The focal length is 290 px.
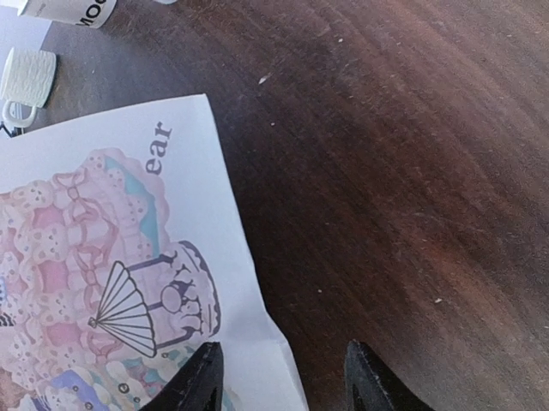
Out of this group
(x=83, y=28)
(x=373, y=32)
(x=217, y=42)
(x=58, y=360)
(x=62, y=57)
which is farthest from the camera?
(x=62, y=57)

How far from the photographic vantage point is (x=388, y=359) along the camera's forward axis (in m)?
0.138

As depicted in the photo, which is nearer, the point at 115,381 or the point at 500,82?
the point at 115,381

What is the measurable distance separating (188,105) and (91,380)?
11.5 cm

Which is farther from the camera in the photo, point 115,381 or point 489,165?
point 489,165

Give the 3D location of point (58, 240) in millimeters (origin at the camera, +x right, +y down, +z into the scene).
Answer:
(-78, 13, 82)

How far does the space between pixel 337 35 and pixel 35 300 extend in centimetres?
18.9

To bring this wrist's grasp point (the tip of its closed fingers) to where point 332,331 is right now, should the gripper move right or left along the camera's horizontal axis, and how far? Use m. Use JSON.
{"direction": "right", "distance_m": 0.029}

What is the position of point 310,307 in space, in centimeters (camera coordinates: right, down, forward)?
(1.8, 6.0, 15.9)

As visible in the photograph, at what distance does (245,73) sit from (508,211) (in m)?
0.170

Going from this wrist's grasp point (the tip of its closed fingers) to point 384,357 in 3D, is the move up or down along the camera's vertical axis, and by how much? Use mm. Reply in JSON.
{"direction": "down", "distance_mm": 31}

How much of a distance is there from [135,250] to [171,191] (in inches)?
1.02

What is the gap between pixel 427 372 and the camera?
0.127m

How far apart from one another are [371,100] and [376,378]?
0.413 feet

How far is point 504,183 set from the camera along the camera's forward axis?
110 mm

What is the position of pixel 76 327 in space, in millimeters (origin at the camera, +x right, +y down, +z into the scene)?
(-70, 43, 77)

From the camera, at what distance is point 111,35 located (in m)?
0.258

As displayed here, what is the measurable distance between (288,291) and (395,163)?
9.3 cm

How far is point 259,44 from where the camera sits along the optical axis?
0.168 m

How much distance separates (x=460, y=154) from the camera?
120 millimetres

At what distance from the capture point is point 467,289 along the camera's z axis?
119 mm

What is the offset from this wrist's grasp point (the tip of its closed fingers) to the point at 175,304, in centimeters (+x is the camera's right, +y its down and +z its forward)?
(-3.9, -1.9, 0.3)

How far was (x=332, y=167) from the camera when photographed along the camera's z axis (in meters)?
0.151

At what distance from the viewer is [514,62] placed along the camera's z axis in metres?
0.101

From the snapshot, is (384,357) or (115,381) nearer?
(115,381)

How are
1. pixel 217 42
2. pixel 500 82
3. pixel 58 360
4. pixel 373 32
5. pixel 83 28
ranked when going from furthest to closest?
pixel 83 28 → pixel 217 42 → pixel 373 32 → pixel 500 82 → pixel 58 360

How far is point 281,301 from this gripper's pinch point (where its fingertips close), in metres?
0.076
